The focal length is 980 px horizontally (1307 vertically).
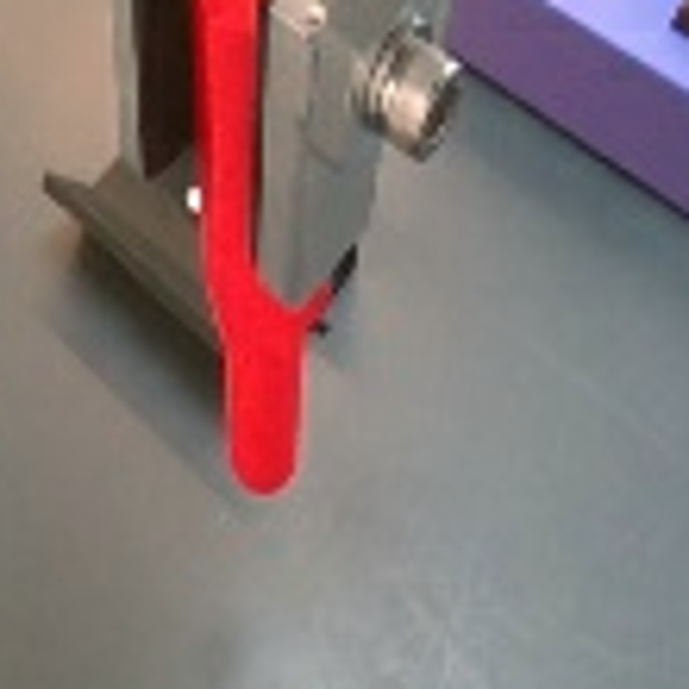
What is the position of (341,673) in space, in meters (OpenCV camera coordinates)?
(-0.002, 0.098, 0.389)

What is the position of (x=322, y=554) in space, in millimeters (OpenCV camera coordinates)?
(-10, 66, 409)

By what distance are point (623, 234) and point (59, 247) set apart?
27.2 cm

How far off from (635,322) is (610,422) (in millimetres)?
45

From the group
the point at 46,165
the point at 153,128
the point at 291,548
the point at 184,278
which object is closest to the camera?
the point at 153,128

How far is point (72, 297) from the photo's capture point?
45.0 centimetres

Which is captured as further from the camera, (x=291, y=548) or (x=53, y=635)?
(x=291, y=548)

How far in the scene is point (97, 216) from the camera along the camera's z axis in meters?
0.429

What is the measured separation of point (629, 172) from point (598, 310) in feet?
0.213

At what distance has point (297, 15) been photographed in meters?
0.115

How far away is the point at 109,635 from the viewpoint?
0.384 m

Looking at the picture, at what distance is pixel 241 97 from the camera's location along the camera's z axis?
0.133 meters

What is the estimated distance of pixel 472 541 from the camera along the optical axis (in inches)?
16.54

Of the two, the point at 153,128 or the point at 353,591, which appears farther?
the point at 353,591

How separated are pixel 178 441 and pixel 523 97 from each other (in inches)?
9.00

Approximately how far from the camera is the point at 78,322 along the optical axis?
0.444 metres

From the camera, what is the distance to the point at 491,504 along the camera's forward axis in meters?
0.428

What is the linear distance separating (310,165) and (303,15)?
1.8 centimetres

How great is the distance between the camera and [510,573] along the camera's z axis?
41.6 centimetres

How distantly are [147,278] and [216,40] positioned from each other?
29.6 cm

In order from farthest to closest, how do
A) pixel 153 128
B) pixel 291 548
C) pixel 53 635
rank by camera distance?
pixel 291 548, pixel 53 635, pixel 153 128

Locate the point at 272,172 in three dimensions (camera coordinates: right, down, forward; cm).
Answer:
(-1.0, -1.7, 13.1)

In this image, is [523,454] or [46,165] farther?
[46,165]
